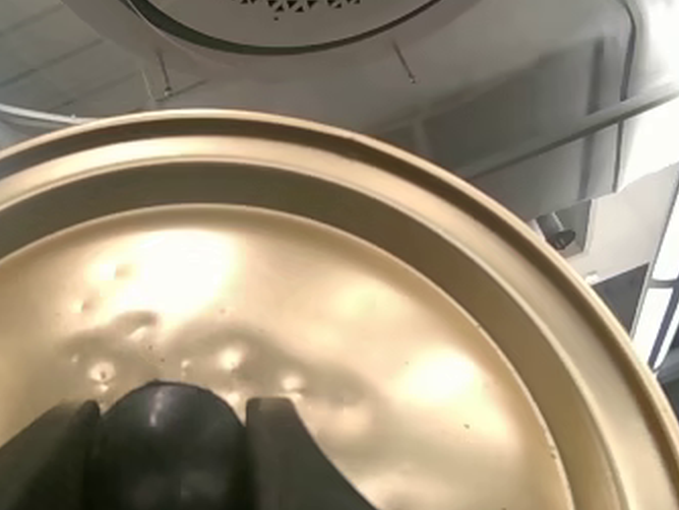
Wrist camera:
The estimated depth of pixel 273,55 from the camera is 151 cm.
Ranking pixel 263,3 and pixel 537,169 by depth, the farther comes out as pixel 537,169.
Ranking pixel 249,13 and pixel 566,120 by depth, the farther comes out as pixel 566,120.
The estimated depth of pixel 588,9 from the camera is 205 cm.
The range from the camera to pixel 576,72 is 212 cm.
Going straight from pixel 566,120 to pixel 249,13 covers 122 cm.
